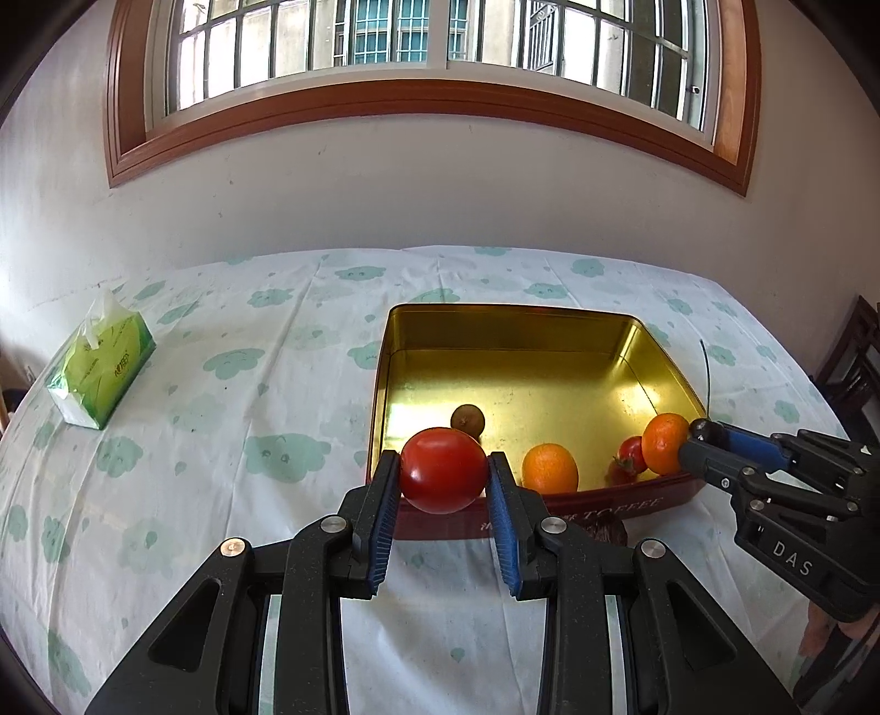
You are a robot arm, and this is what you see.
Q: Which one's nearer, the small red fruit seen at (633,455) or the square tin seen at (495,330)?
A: small red fruit
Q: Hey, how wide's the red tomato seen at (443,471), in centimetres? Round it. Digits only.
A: 3
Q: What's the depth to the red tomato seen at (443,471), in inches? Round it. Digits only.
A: 4
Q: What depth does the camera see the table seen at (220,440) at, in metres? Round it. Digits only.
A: 0.22
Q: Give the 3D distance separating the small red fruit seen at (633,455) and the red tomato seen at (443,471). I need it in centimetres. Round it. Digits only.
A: 17
